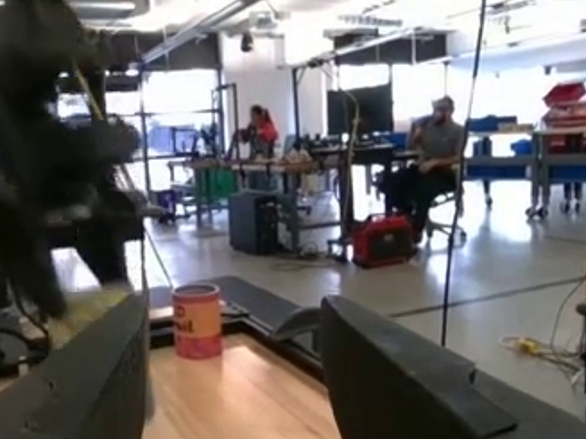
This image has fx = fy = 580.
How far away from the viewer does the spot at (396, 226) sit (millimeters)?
~4906 millimeters

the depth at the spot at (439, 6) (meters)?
~6.175 meters

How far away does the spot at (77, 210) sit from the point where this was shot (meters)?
~0.425 meters

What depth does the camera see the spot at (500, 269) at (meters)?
~4.652 meters

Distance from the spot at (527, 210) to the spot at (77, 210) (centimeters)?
~630.4 centimeters

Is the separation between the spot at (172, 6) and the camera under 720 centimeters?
yes

